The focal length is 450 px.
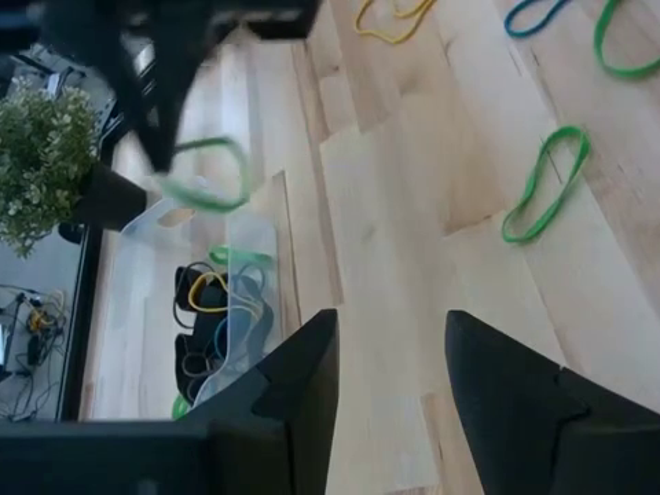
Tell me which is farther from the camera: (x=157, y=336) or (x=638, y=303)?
(x=157, y=336)

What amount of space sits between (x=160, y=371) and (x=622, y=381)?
1.337ft

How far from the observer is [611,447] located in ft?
0.15

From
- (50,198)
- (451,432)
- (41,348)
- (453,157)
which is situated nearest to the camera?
(451,432)

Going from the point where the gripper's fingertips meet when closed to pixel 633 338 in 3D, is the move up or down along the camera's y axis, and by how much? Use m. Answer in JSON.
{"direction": "down", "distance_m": 0.024}

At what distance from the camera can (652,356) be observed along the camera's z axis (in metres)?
0.20

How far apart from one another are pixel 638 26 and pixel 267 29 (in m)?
0.22

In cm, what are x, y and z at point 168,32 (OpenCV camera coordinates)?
(-7.6, -10.1, 21.3)

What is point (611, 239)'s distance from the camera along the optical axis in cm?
22.5

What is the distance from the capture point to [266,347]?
0.36 m

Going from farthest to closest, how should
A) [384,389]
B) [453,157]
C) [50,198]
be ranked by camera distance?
[50,198] → [453,157] → [384,389]

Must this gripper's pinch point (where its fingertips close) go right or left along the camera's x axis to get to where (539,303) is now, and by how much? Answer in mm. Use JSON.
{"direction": "right", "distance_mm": 100}

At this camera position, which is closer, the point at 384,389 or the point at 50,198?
the point at 384,389

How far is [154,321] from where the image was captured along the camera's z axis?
0.50m

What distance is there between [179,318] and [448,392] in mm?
304

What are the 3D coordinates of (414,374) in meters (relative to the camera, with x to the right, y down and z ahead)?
(0.053, 0.079, 0.275)

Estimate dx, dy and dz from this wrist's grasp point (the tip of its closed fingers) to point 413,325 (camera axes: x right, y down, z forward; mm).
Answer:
(38, 30, 178)

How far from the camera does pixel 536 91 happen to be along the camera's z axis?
280mm

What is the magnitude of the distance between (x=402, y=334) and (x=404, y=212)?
0.288ft

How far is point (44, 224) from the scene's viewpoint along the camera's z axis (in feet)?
1.61

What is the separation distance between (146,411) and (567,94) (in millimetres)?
459

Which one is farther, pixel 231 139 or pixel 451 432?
pixel 231 139

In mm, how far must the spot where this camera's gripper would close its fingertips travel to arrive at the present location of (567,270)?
170

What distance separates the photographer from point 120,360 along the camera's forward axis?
1.698ft

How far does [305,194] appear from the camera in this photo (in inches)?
15.60

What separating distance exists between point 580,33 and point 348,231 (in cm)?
20.4

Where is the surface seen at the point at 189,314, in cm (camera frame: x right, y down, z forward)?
(-14.1, 6.7, 45.4)
